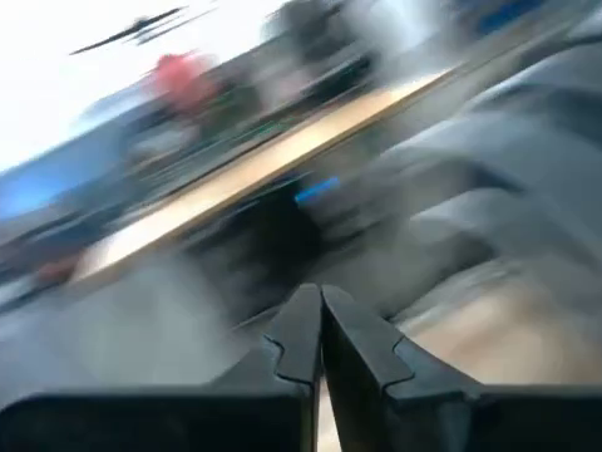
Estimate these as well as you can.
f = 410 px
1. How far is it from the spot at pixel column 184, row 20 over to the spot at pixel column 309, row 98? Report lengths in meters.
1.00 m.
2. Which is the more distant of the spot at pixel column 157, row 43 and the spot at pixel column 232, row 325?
The spot at pixel column 157, row 43.
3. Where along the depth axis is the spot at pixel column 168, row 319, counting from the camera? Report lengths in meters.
2.48 m.
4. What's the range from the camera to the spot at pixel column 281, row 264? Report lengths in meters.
2.31 m.
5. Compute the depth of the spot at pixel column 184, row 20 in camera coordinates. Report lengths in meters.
2.74 m.
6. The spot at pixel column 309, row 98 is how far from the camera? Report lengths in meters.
2.93 m.
